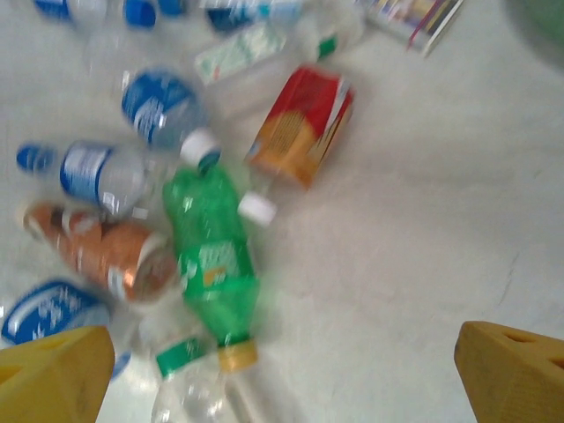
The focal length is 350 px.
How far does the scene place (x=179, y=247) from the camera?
265 millimetres

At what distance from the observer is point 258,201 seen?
0.898ft

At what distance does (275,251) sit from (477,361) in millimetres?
228

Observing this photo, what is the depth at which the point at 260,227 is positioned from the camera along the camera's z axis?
0.308 metres

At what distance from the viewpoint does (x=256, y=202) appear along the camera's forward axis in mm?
274

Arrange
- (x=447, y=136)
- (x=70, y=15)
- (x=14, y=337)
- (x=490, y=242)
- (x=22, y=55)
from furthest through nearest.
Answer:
(x=22, y=55) > (x=70, y=15) > (x=447, y=136) > (x=490, y=242) > (x=14, y=337)

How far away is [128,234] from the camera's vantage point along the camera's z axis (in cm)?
26.9

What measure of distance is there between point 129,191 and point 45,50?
245 millimetres

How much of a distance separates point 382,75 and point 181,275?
25.7 cm

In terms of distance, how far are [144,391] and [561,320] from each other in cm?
34.4

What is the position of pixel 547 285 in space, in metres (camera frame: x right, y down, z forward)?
(0.214, 0.058, 0.272)

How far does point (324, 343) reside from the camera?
0.285 meters

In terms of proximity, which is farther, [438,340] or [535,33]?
[535,33]

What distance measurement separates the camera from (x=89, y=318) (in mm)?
276

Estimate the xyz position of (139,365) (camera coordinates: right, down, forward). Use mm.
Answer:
(-121, 134, 301)

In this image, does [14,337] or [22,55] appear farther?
[22,55]

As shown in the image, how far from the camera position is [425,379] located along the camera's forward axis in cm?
26.9
